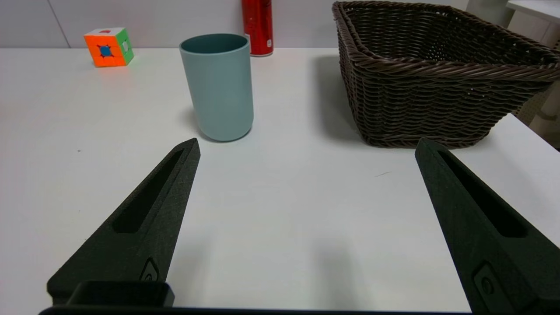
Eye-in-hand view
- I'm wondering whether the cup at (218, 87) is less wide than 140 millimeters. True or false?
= True.
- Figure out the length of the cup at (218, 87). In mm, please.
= 120
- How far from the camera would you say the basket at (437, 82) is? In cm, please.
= 25.3
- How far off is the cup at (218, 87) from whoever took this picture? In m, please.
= 0.287
